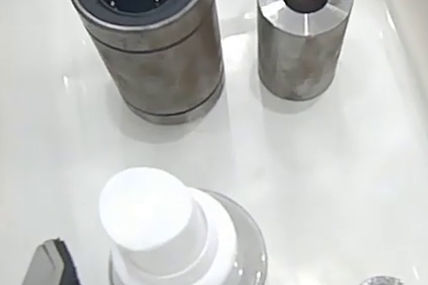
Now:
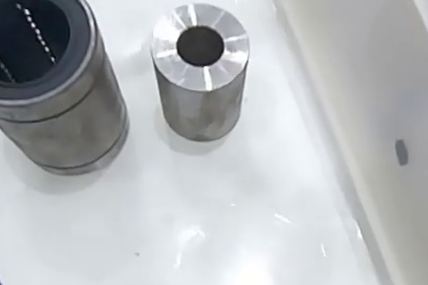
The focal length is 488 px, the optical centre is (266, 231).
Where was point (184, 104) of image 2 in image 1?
[283, 53]
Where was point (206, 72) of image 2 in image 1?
[308, 20]
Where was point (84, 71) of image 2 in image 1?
[195, 5]
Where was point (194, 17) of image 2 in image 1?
out of view
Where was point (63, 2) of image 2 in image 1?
out of view
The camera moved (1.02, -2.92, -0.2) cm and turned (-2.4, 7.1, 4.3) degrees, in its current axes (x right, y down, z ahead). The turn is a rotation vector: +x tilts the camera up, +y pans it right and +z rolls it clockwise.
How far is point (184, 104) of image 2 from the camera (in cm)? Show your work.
In image 1: (283, 53)
Lens distortion: small
Without the rotation = (283, 53) rotated by (2.4, -7.1, -4.3) degrees = (208, 30)
Shift in y = 30 − 104 = -74 px
Pixels from centre = 30 − 231 = -201 px
Depth = (focal length × move down − pixels from centre × move ahead) ÷ shift = (488 × (-2.92) − (-201) × (-0.2)) ÷ (-74) = (-1424.96 − 40.2) ÷ (-74) = -1465.16 ÷ (-74) = 19.8 cm
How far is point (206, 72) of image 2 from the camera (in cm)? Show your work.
In image 1: (308, 20)
Lens distortion: small
Without the rotation = (308, 20) rotated by (2.4, -7.1, -4.3) degrees = (231, -5)
Shift in y = -5 − 72 = -77 px
Pixels from centre = -5 − 231 = -236 px
Depth = (focal length × move down − pixels from centre × move ahead) ÷ shift = (488 × (-2.92) − (-236) × (-0.2)) ÷ (-77) = (-1424.96 − 47.2) ÷ (-77) = -1472.16 ÷ (-77) = 19.1 cm
